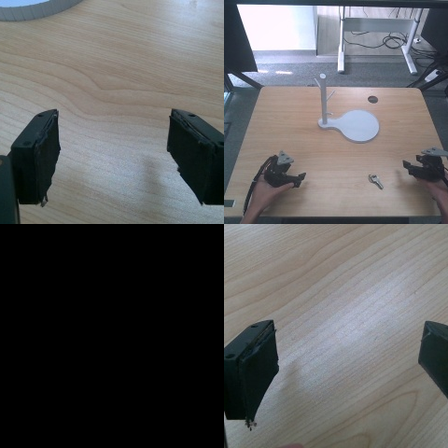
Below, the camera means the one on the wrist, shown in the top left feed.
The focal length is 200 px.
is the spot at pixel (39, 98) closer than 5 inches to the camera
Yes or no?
no
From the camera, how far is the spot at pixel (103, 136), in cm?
14.2 centimeters
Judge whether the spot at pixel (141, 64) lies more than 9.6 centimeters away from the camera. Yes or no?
yes
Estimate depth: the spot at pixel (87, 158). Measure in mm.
134 millimeters
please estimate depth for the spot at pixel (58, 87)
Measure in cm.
16.2 centimeters
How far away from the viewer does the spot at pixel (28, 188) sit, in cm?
6.8 centimeters
